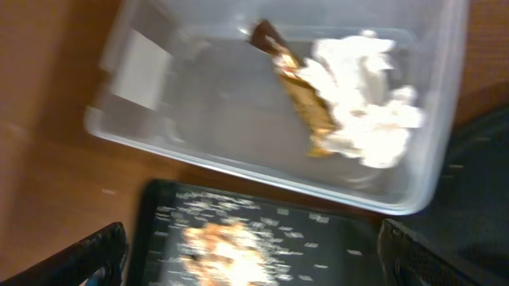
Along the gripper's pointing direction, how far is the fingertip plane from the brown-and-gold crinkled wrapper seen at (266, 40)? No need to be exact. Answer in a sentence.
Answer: Looking down the gripper's axis, the fingertips are behind the brown-and-gold crinkled wrapper seen at (266, 40) by 24 centimetres.
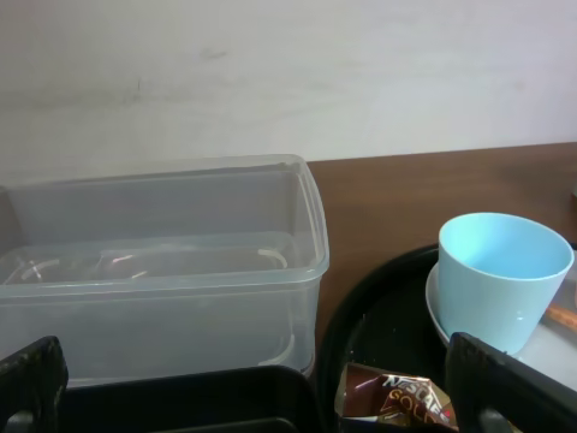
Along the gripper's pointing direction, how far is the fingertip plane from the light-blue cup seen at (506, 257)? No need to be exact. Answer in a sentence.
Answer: Looking down the gripper's axis, the fingertips are behind the light-blue cup seen at (506, 257) by 18 centimetres.
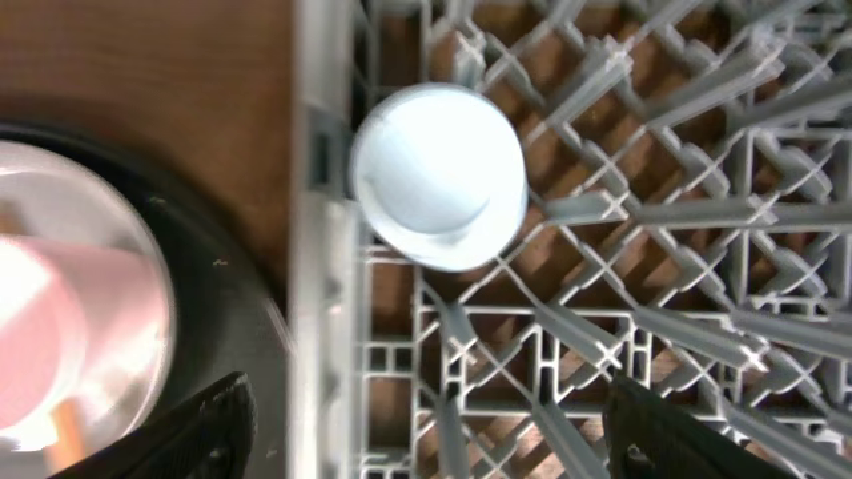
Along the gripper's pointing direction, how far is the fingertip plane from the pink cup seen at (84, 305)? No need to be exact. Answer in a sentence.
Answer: Looking down the gripper's axis, the fingertips are behind the pink cup seen at (84, 305) by 7 centimetres.
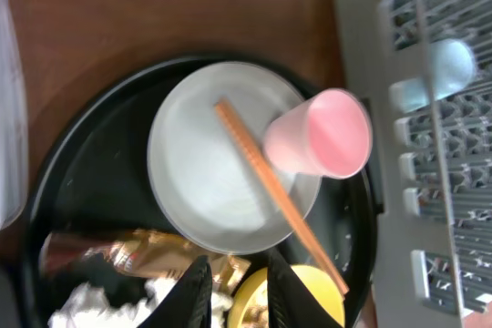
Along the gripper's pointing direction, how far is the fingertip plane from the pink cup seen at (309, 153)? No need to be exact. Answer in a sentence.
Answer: Looking down the gripper's axis, the fingertips are behind the pink cup seen at (309, 153) by 15 centimetres.
